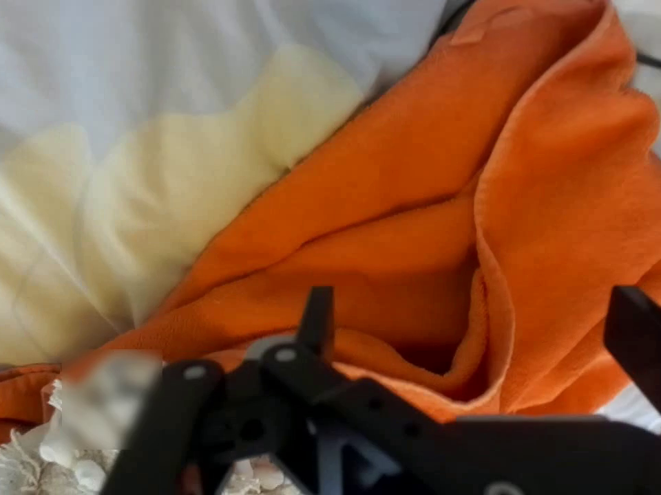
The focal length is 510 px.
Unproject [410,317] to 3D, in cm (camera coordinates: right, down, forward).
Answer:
(5.0, 4.4, 31.4)

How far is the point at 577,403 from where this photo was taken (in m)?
0.345

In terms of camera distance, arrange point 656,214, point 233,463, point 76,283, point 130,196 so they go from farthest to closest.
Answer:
point 76,283
point 130,196
point 656,214
point 233,463

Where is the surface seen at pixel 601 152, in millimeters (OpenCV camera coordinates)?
(157, -55, 281)

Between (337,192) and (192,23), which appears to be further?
(337,192)

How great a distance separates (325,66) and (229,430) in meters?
0.223

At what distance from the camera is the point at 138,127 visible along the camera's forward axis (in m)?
0.290

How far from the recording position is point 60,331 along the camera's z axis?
13.75 inches

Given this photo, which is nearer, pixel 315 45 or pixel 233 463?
pixel 233 463

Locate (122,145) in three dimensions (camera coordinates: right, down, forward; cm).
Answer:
(-11.5, -5.7, 29.4)

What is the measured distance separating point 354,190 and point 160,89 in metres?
0.121

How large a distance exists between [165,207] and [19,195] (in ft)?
0.253

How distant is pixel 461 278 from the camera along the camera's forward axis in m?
0.316

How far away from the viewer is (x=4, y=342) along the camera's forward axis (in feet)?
1.143

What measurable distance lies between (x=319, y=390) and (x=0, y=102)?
0.265m

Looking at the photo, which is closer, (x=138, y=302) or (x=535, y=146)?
(x=535, y=146)

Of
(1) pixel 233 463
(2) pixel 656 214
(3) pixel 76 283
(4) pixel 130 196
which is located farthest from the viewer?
(3) pixel 76 283

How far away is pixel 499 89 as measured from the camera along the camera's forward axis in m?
0.290

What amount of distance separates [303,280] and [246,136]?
0.093 m

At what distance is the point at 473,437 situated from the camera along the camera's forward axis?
83mm

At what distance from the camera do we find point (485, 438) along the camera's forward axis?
0.087 metres

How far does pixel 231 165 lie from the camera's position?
305mm
